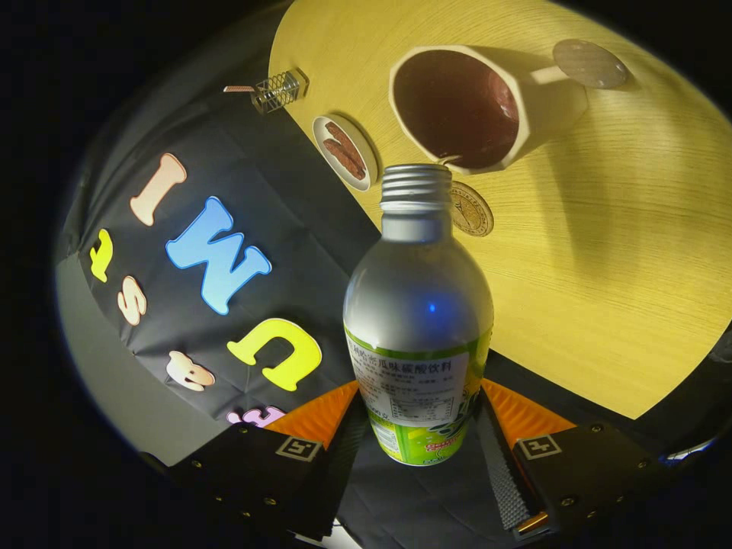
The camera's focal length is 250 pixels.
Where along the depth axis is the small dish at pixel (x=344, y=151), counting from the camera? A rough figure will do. 17 inches
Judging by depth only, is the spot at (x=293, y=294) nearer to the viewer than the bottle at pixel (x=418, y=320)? nope
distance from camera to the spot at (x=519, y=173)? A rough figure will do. 8 inches
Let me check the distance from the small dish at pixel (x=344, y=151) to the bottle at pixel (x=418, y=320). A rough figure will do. 18 inches
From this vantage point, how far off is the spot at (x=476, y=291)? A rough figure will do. 3 inches
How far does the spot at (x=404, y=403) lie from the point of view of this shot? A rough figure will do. 4 inches
